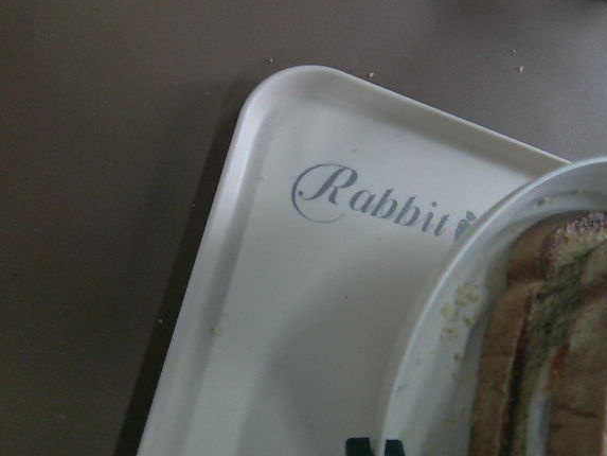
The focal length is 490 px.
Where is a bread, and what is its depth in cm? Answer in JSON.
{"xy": [525, 328], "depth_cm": 16.4}
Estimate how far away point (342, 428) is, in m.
0.191
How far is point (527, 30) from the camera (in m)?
0.268
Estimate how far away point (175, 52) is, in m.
0.198
